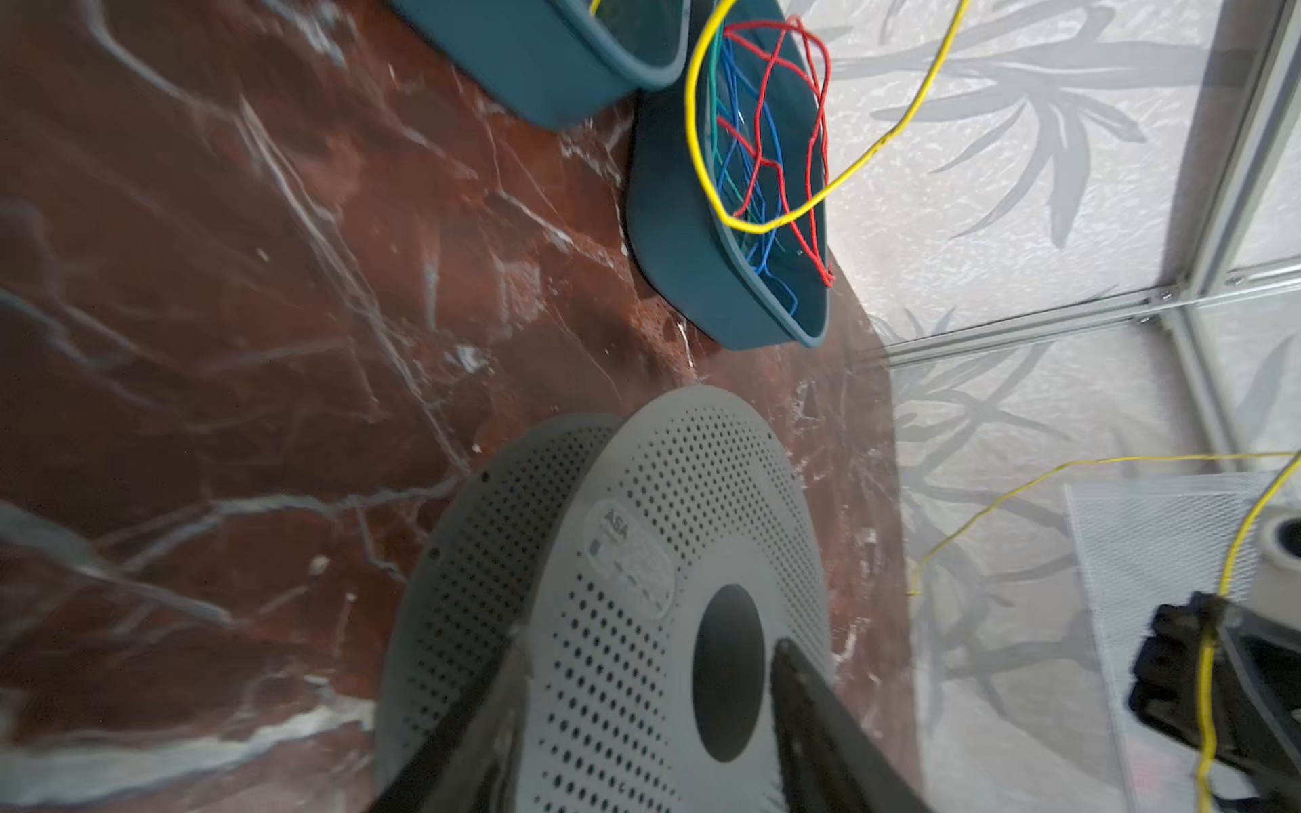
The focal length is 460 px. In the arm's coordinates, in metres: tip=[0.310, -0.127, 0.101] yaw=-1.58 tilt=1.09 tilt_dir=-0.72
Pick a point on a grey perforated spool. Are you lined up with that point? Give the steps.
Grey perforated spool: at (476, 571)
Going straight down, the gripper lands at: (559, 651)
Error right in the image ≈ 0.015 m (as if seen from straight overhead; perspective puts the point's pixel left of the landing spot)
Error up in the image ≈ 0.014 m
Image right, in the arm's axes = (cos(yaw), sin(yaw)) = (cos(-1.58), sin(-1.58)) = (-0.009, -1.000)
Image up, in the arm's axes = (-sin(yaw), cos(yaw)) = (1.000, -0.009)
Move = error right × image right + error up × image up = 0.015 × (-0.009, -1.000) + 0.014 × (1.000, -0.009) = (0.014, -0.015) m
Goal = tip + move = (0.310, -0.127) + (0.014, -0.015) = (0.324, -0.142) m
Distance to move = √(0.014² + (-0.015)²) = 0.021 m
Lined up (within 0.02 m)? 0.021 ≥ 0.02, so no
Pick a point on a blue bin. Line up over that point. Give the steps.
Blue bin: at (553, 60)
Going straight down, the gripper lands at: (559, 651)
Error right in the image ≈ 0.002 m
Error up in the image ≈ 0.189 m
Image right, in the arm's axes = (cos(yaw), sin(yaw)) = (cos(-1.58), sin(-1.58)) = (-0.009, -1.000)
Image up, in the arm's axes = (-sin(yaw), cos(yaw)) = (1.000, -0.009)
Move = error right × image right + error up × image up = 0.002 × (-0.009, -1.000) + 0.189 × (1.000, -0.009) = (0.189, -0.004) m
Goal = tip + move = (0.310, -0.127) + (0.189, -0.004) = (0.499, -0.131) m
Distance to move = √(0.189² + (-0.004)²) = 0.189 m
Lined up already (within 0.02 m)? 0.189 ≥ 0.02, so no
